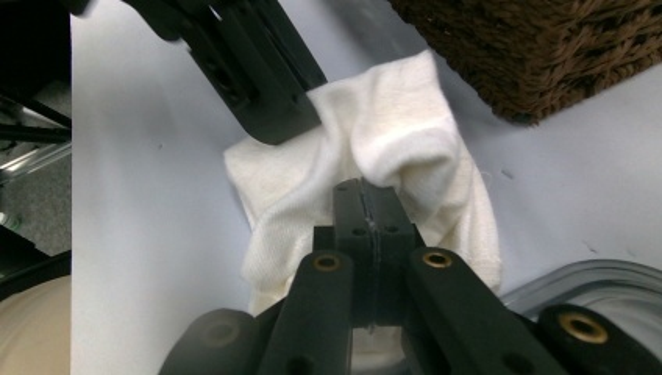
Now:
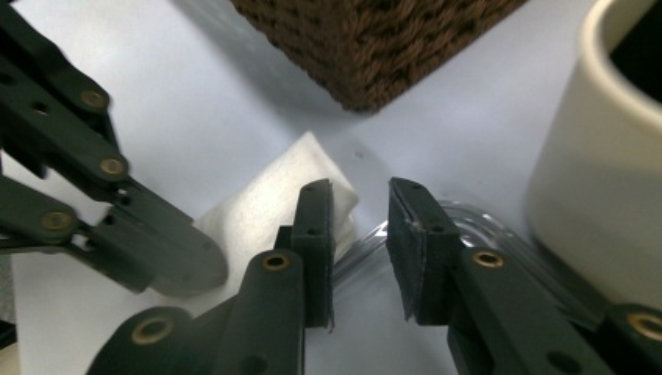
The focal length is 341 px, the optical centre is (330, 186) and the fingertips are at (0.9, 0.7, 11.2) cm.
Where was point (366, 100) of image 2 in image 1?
[535, 108]
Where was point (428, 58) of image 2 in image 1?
[621, 66]
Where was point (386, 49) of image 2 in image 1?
[592, 46]
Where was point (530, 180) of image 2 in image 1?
out of view
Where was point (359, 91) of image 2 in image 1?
[534, 94]
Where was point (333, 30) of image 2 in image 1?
[546, 11]
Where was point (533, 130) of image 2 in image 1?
out of view
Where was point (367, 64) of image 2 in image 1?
[561, 63]
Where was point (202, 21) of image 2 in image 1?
out of view
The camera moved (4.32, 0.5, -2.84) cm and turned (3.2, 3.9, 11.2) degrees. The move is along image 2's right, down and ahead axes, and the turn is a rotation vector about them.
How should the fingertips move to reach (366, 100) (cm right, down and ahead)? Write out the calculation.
Match in image 1: (535, 108)
Lens distortion: small
With the camera's turn undone = (535, 108) rotated by (-3.2, -3.9, -11.2) degrees = (486, 96)
Disparity in x = 486 - 366 = 120 px
Pixels from centre = 486 - 330 = 156 px
Depth = (focal length * move right - pixels from centre * move ahead) / disparity = (341 * 4.32 - 156 * (-2.84)) / 120 = (1473.12 - (-443.04)) / 120 = 1916.16 / 120 = 16.0 cm
Right of the camera = (x - centre x) * depth / focal length = (366 - 330) * 16.0 / 341 = 1.7 cm
Down from the camera = (y - centre y) * depth / focal length = (100 - 186) * 16.0 / 341 = -4.0 cm
From the fingertips = (right, down, depth) - fingertips = (1.7, -4.0, 16.0) - (0.9, 0.7, 11.2) = (0.8, -4.7, 4.8) cm
Is that point where the fingertips would close? no
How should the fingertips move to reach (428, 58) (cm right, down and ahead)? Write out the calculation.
Match in image 1: (621, 66)
Lens distortion: small
With the camera's turn undone = (621, 66) rotated by (-3.2, -3.9, -11.2) degrees = (553, 44)
Disparity in x = 553 - 428 = 125 px
Pixels from centre = 553 - 330 = 223 px
Depth = (focal length * move right - pixels from centre * move ahead) / disparity = (341 * 4.32 - 223 * (-2.84)) / 125 = (1473.12 - (-633.32)) / 125 = 2106.44 / 125 = 16.9 cm
Right of the camera = (x - centre x) * depth / focal length = (428 - 330) * 16.9 / 341 = 4.9 cm
Down from the camera = (y - centre y) * depth / focal length = (58 - 186) * 16.9 / 341 = -6.3 cm
From the fingertips = (right, down, depth) - fingertips = (4.9, -6.3, 16.9) - (0.9, 0.7, 11.2) = (4.0, -7.0, 5.7) cm
Is that point where the fingertips would close? no
